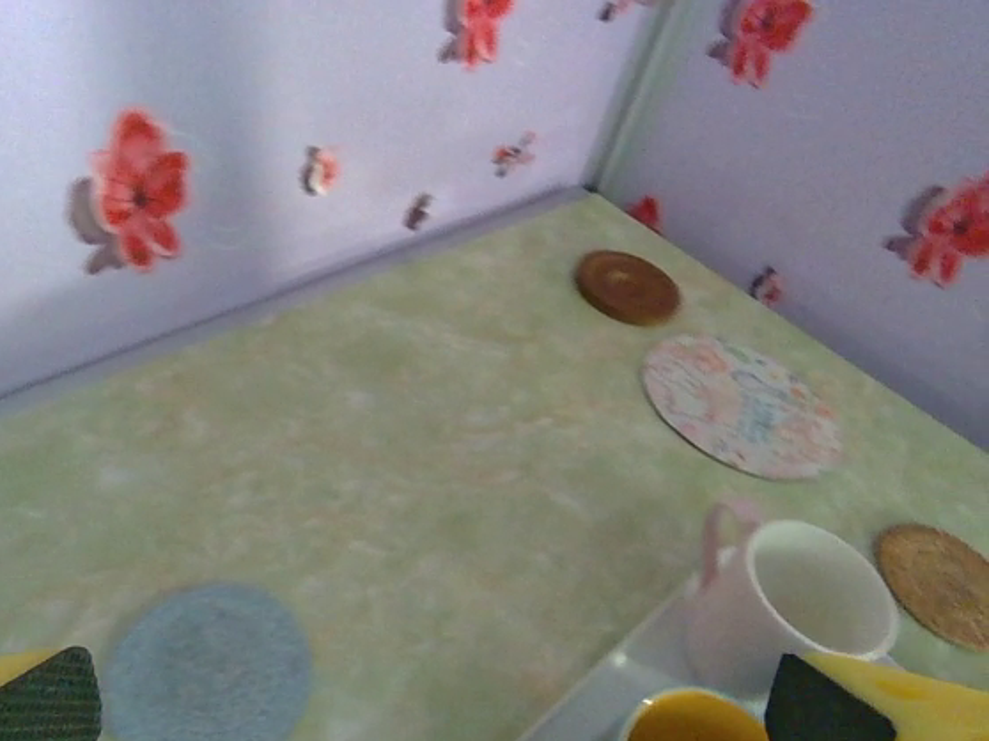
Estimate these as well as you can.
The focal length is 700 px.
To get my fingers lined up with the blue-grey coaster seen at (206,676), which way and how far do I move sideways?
Close to 12.1cm left.
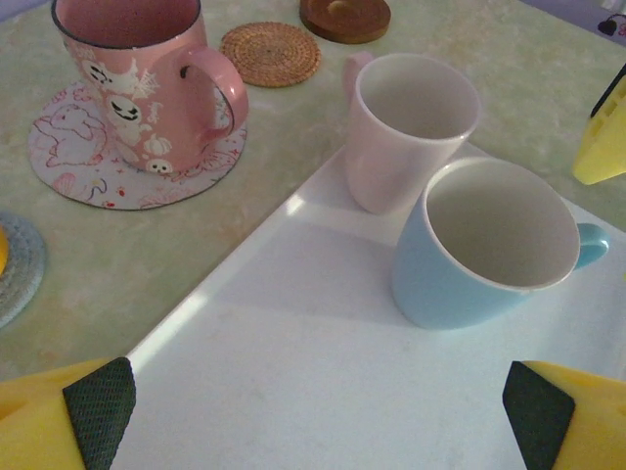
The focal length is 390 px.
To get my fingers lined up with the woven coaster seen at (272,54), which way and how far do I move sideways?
Close to 5.2cm left.
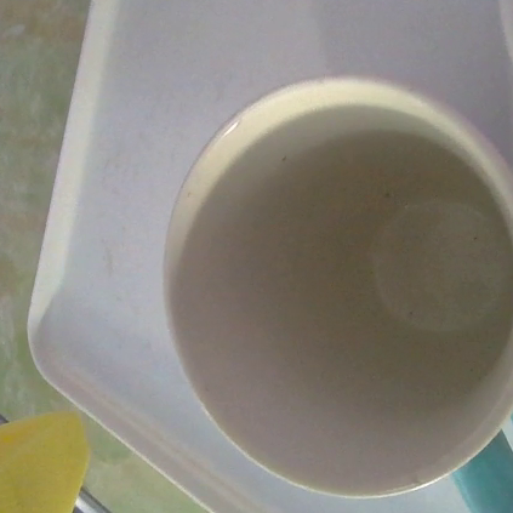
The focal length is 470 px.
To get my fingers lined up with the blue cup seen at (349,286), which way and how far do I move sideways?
Close to 1.2cm right.
